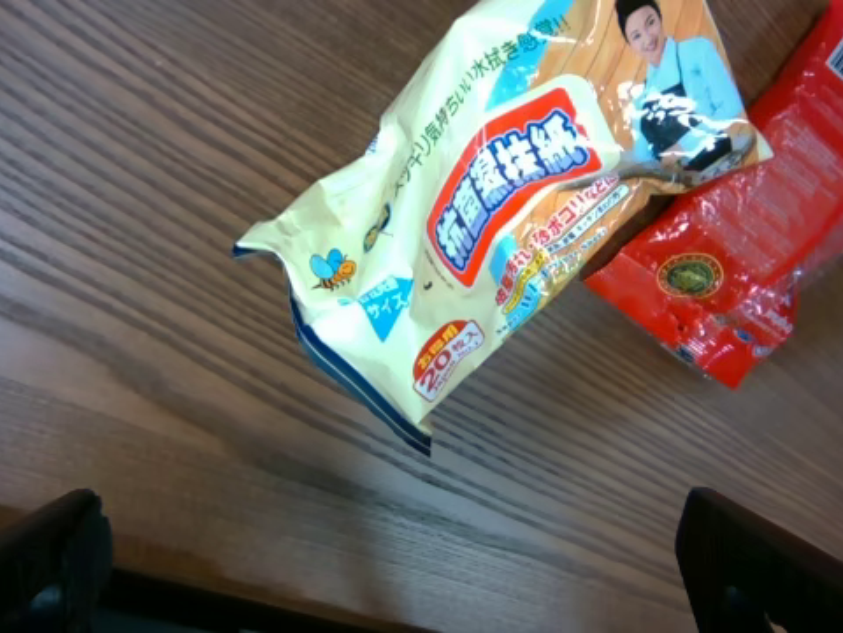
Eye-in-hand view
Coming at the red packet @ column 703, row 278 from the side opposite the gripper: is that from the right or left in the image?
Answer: Right
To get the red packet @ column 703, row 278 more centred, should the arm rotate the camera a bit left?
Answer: No
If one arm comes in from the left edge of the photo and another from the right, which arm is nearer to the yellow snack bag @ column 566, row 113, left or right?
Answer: Right
